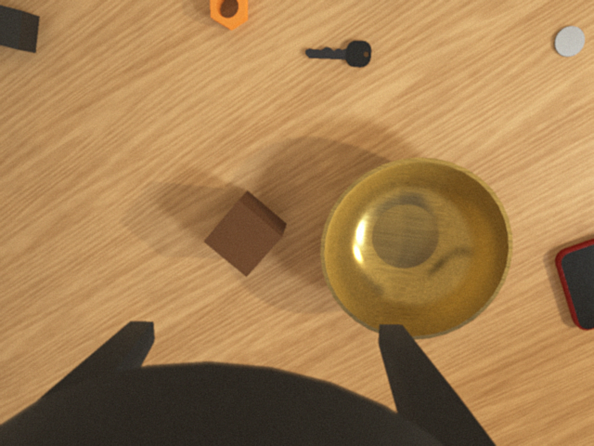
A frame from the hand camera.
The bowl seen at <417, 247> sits 15.3 in from the camera.
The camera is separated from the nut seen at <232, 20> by 13.7 in.
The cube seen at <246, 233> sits 13.9 in from the camera.
